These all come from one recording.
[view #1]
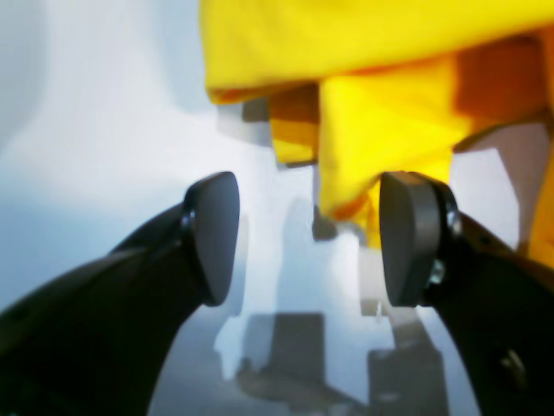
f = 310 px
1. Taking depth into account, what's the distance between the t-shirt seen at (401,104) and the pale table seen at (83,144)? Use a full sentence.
Measured in 3D, the distance from the t-shirt seen at (401,104) to the pale table seen at (83,144) is 15.6cm.
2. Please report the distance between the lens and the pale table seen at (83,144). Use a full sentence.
The depth at the pale table seen at (83,144) is 17.2cm.
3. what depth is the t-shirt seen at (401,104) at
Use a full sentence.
The t-shirt seen at (401,104) lies at roughly 12.1cm from the camera.
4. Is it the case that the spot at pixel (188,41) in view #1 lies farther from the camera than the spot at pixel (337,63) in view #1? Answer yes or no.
Yes.
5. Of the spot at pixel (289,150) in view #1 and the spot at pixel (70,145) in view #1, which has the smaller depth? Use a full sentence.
Of the spot at pixel (289,150) in view #1 and the spot at pixel (70,145) in view #1, the camera is closer to the spot at pixel (289,150) in view #1.
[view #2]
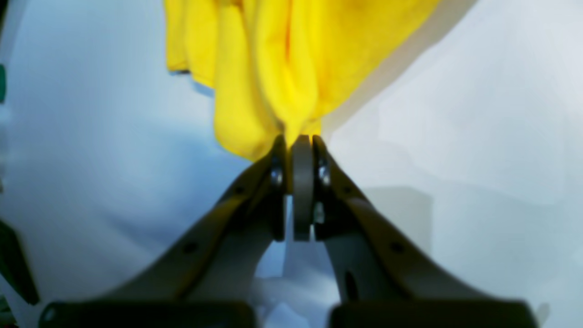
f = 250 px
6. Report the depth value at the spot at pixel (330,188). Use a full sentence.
Measured from the camera, the spot at pixel (330,188) is 8.7cm away.
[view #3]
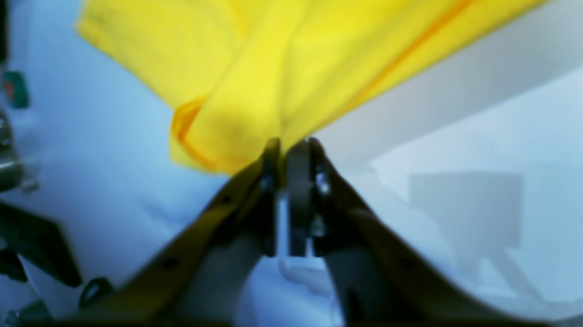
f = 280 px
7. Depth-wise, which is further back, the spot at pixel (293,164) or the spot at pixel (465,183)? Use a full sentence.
Between the spot at pixel (465,183) and the spot at pixel (293,164), the one that lies farther from the camera is the spot at pixel (465,183).
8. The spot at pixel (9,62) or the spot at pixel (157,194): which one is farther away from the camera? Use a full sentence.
Of the spot at pixel (9,62) and the spot at pixel (157,194), the more distant from the viewpoint is the spot at pixel (9,62).
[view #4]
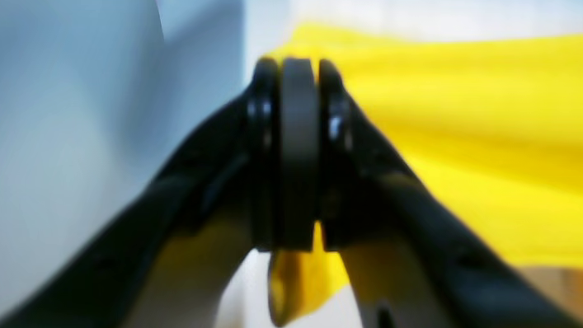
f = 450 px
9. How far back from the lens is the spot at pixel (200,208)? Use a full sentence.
In camera coordinates, the spot at pixel (200,208) has a depth of 7.7cm.
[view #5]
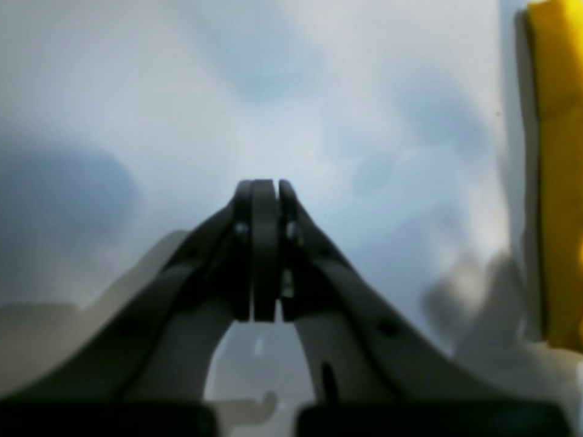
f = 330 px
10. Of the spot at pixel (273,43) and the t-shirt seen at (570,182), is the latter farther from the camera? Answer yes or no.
Yes.
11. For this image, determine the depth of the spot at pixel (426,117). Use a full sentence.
In camera coordinates, the spot at pixel (426,117) has a depth of 20.2cm.
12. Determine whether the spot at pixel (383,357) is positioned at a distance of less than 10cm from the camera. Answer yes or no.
Yes.
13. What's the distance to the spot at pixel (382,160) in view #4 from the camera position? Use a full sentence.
In camera coordinates, the spot at pixel (382,160) in view #4 has a depth of 8.6cm.
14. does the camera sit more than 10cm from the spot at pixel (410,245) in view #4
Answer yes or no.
No.
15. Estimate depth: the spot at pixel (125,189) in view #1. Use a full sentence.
The range from the camera to the spot at pixel (125,189) in view #1 is 16.6cm.
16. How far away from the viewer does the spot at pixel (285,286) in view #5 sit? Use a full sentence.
Relative to the camera, the spot at pixel (285,286) in view #5 sits at a depth of 9.7cm.
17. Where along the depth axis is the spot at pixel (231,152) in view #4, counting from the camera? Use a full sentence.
The spot at pixel (231,152) in view #4 is at a depth of 8.9cm.
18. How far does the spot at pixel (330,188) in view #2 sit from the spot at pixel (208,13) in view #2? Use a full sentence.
The straight-line distance between the spot at pixel (208,13) in view #2 and the spot at pixel (330,188) in view #2 is 13.3cm.
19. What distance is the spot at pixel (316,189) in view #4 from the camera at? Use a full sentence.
The estimated depth of the spot at pixel (316,189) in view #4 from the camera is 9.9cm.
